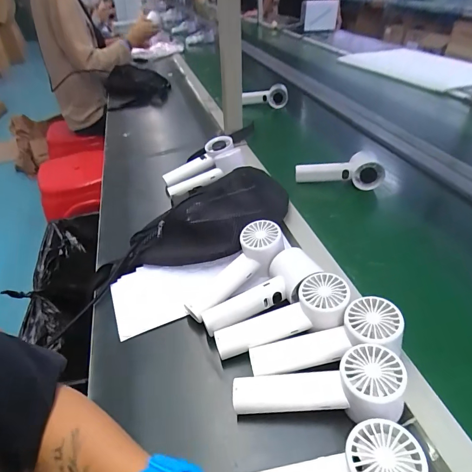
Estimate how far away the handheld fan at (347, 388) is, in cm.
31.6
